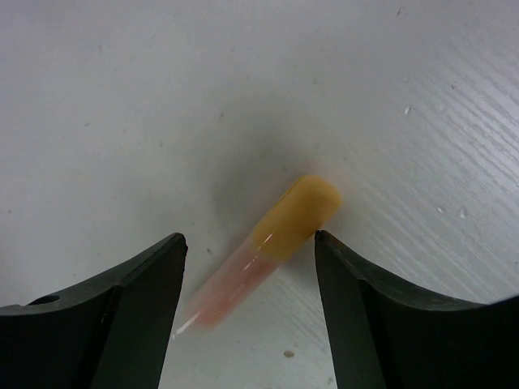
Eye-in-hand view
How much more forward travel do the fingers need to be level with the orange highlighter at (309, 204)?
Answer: around 0.5 inches
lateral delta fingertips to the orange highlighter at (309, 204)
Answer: right: 1.1 inches
